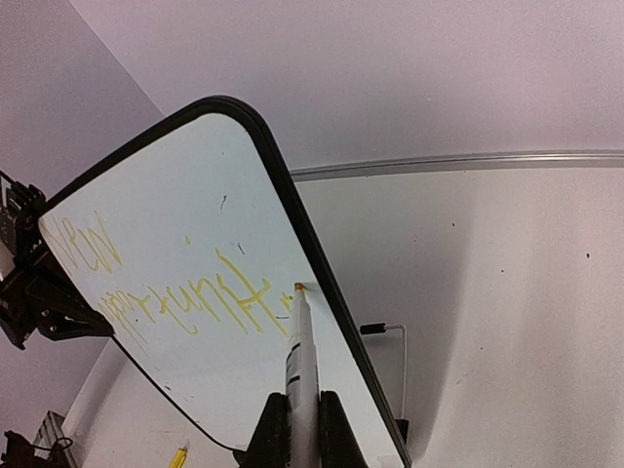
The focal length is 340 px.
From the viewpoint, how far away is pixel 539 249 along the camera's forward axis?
0.300 meters

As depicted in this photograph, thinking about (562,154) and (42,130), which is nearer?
(562,154)

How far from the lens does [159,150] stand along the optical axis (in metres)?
0.123

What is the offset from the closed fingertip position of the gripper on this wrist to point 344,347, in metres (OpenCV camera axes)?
(0.016, 0.002, 0.056)

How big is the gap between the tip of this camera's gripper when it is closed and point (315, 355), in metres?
0.019

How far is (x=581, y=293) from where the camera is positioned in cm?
24.4

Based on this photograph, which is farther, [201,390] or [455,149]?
[455,149]

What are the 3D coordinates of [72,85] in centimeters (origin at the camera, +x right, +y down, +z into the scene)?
(-52.1, -33.5, 57.9)

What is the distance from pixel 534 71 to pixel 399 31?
183 mm

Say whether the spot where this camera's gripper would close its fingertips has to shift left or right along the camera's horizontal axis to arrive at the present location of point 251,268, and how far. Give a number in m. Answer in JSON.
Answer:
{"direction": "left", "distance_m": 0.025}

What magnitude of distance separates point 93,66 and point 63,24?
0.453ft

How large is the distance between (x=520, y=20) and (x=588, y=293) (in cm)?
30.9

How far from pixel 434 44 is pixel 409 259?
0.278 m

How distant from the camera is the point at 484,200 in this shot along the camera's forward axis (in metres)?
0.381

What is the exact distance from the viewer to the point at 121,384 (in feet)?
1.720

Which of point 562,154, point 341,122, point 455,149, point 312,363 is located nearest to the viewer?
point 312,363

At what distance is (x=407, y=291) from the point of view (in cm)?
36.3

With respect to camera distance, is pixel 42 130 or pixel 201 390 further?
pixel 42 130

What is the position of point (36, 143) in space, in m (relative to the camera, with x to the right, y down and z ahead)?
(-0.565, -0.191, 0.535)

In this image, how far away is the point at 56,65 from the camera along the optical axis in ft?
1.774

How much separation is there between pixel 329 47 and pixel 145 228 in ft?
1.339

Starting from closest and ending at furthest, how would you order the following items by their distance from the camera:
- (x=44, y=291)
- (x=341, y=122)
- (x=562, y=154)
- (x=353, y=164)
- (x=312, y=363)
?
(x=312, y=363) → (x=44, y=291) → (x=562, y=154) → (x=341, y=122) → (x=353, y=164)

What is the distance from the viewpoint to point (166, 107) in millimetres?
734

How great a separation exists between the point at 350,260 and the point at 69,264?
13.04 inches

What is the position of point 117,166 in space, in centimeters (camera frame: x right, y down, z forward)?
(-8.5, -3.1, 13.4)

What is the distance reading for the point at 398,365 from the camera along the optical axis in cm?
31.1

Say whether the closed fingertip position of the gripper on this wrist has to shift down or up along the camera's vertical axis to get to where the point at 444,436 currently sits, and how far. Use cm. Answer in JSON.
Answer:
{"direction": "down", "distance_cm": 12.7}
